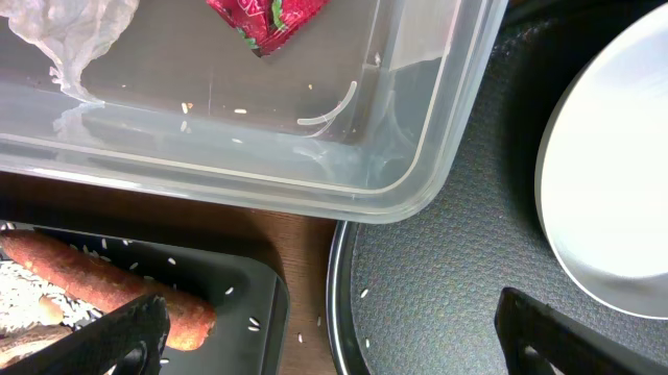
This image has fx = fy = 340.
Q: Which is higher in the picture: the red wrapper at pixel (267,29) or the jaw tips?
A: In the picture, the red wrapper at pixel (267,29) appears higher than the jaw tips.
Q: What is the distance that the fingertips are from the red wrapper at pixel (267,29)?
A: 13.6 cm away.
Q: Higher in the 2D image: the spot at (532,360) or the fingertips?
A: In the 2D image, the fingertips appear higher than the spot at (532,360).
